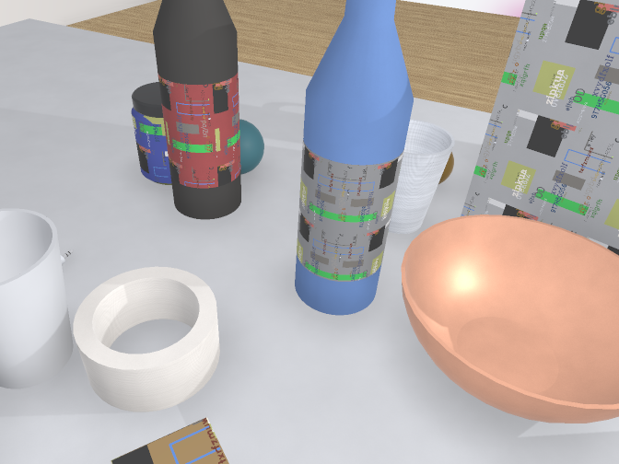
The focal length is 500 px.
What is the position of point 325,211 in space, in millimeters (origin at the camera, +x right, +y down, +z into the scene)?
(12, -16, 376)

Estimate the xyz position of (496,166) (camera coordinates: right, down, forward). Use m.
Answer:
(0.174, -0.061, 0.472)

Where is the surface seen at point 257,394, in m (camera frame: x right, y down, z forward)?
(-0.039, 0.120, 0.369)

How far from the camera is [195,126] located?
0.47 m

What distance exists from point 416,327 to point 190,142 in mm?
277

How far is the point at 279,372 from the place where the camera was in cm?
38.5

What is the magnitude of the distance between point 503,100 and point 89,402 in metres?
0.41

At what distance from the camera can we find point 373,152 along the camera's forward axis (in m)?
0.34

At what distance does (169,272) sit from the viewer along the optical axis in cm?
39.6

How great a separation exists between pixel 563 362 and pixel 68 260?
0.45 m

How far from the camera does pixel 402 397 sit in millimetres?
375

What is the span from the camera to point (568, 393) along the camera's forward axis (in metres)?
0.38

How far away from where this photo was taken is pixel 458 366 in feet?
1.05

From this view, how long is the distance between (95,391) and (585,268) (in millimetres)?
403

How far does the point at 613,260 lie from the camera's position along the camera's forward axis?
1.349ft

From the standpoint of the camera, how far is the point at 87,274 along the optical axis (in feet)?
1.50
